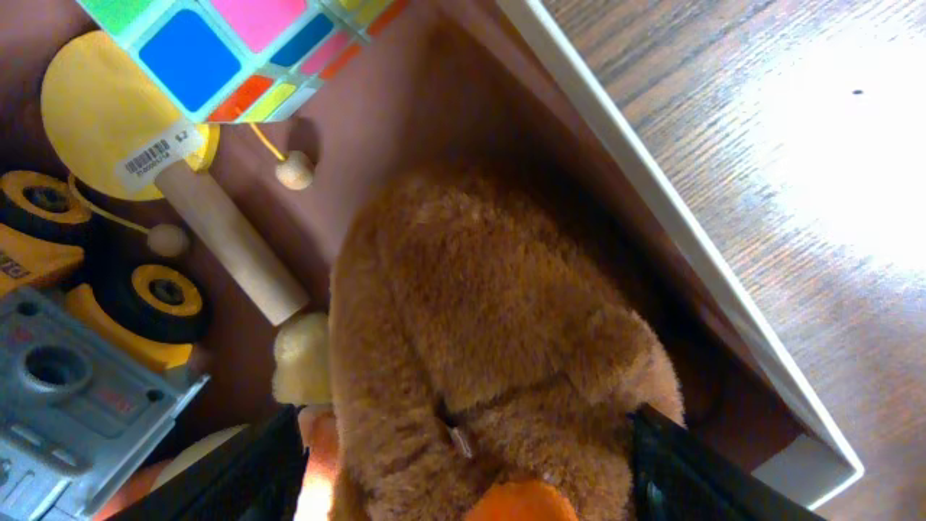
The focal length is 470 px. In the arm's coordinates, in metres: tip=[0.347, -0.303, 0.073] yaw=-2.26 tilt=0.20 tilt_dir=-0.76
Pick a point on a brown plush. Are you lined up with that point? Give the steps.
Brown plush: pixel (494, 340)
Where the gripper would land: (459, 428)
Gap right in the image ≈ 0.005 m
Gap up in the image ≈ 0.020 m
Image right, in the arm's axes = (cos(yaw), sin(yaw)) = (cos(-2.26), sin(-2.26)) = (-0.636, -0.772)
Image up, in the arm's axes = (-sin(yaw), cos(yaw)) = (0.772, -0.636)
Move = gap right * image right + gap up * image up = 0.005 * (-0.636, -0.772) + 0.020 * (0.772, -0.636) = (0.012, -0.017) m
Goal = tip + move = (0.347, -0.303) + (0.012, -0.017) = (0.359, -0.320) m
Distance to move = sqrt(0.012^2 + (-0.017)^2) = 0.021 m
Lined up (within 0.02 m)? 0.021 >= 0.02, so no
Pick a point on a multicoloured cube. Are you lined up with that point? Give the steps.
Multicoloured cube: pixel (239, 57)
Where the gripper would land: (459, 428)
Gap right in the image ≈ -0.046 m
Gap up in the image ≈ 0.073 m
Image right, in the arm's axes = (cos(yaw), sin(yaw)) = (cos(-2.26), sin(-2.26)) = (-0.636, -0.772)
Image up, in the arm's axes = (-sin(yaw), cos(yaw)) = (0.772, -0.636)
Move = gap right * image right + gap up * image up = -0.046 * (-0.636, -0.772) + 0.073 * (0.772, -0.636) = (0.086, -0.011) m
Goal = tip + move = (0.347, -0.303) + (0.086, -0.011) = (0.433, -0.314) m
Distance to move = sqrt(0.086^2 + (-0.011)^2) = 0.087 m
Lined up (within 0.02 m)? 0.087 >= 0.02, so no
